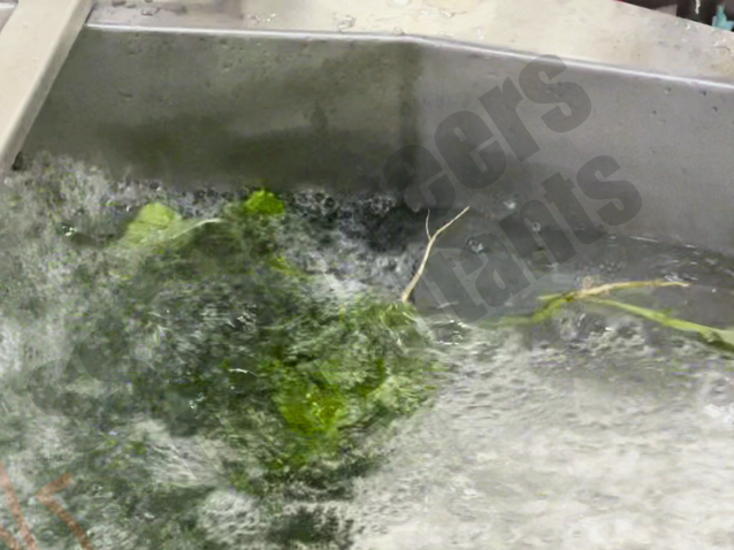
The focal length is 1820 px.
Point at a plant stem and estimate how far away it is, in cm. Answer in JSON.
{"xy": [428, 251], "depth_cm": 116.7}
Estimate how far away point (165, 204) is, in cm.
120.5
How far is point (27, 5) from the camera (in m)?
1.106
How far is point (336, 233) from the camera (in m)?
1.198
